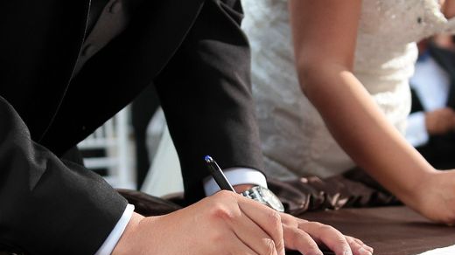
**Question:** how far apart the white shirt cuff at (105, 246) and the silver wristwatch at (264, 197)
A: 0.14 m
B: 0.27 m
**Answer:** B

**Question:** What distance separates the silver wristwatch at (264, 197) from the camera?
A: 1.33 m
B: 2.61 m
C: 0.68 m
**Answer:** A

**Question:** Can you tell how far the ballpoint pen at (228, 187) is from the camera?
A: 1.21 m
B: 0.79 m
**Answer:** A

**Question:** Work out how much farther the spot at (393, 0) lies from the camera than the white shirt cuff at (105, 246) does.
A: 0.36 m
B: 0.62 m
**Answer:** B

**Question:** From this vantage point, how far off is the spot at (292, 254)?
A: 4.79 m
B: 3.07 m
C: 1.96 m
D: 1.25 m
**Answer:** D

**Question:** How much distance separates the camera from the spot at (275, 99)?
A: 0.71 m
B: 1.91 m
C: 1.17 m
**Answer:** B

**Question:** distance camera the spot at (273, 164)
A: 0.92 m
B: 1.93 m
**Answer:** B

